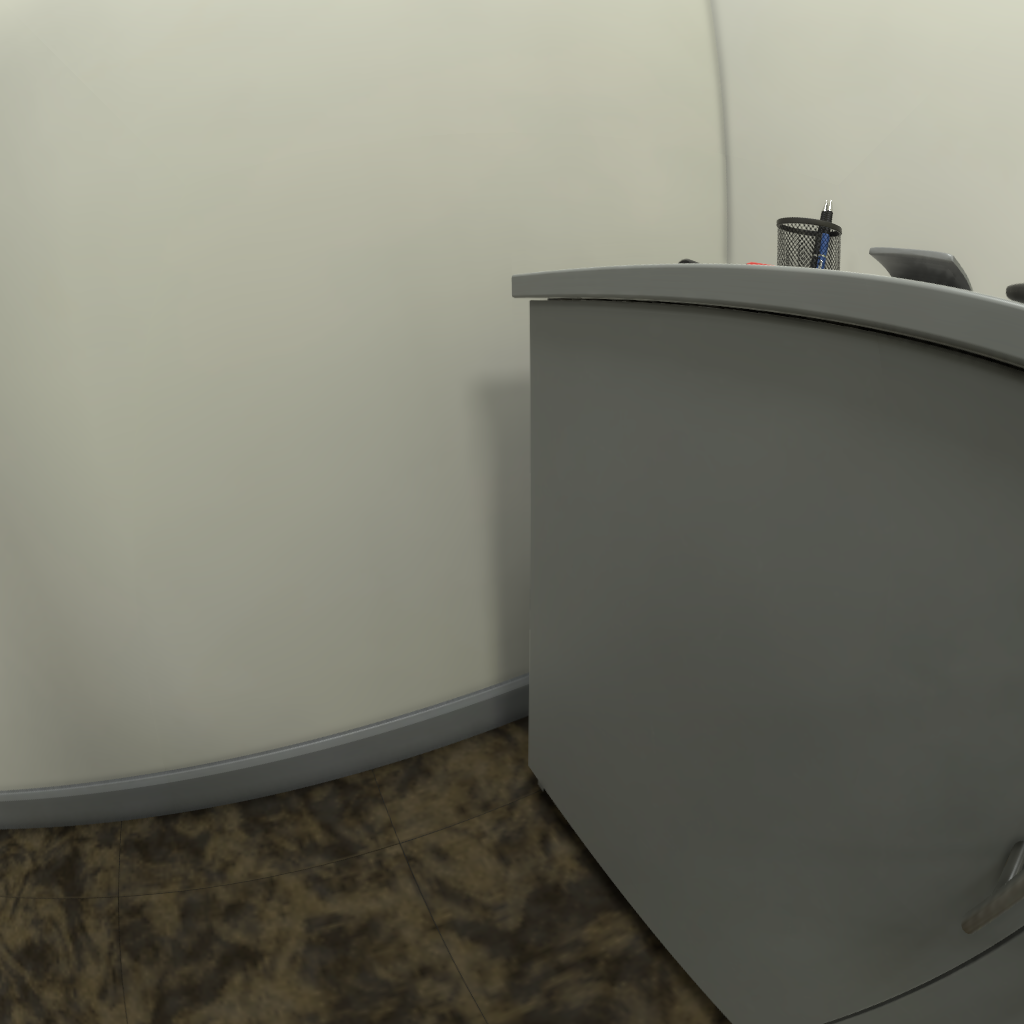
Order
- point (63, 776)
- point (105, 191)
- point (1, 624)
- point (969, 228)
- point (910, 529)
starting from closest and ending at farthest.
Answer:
1. point (910, 529)
2. point (105, 191)
3. point (969, 228)
4. point (1, 624)
5. point (63, 776)

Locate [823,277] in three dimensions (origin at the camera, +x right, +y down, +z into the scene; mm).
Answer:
(132, -99, 158)

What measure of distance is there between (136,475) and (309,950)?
646mm

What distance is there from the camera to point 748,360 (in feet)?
0.722

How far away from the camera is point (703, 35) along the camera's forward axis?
1.604 ft

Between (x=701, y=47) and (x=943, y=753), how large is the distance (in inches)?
38.29

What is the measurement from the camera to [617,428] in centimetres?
33.3

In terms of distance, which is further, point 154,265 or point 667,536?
point 154,265

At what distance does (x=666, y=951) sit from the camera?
42.4 cm

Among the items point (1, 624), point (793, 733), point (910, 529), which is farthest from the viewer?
point (1, 624)

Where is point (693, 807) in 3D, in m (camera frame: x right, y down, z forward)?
(0.147, 0.240, 0.322)

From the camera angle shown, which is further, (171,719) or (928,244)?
(171,719)

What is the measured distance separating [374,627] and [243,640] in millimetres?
186

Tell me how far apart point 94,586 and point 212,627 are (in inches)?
6.67

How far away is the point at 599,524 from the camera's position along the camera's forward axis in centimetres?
37.9

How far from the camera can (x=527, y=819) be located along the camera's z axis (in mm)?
646

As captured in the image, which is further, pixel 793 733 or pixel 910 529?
pixel 793 733

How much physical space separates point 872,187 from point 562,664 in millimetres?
740

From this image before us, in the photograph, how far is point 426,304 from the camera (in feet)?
1.689

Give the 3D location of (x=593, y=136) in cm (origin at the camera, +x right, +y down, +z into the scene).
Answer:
(11.0, -50.7, 50.8)

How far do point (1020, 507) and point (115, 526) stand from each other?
726 millimetres

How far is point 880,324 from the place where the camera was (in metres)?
0.141

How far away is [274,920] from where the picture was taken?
448 millimetres
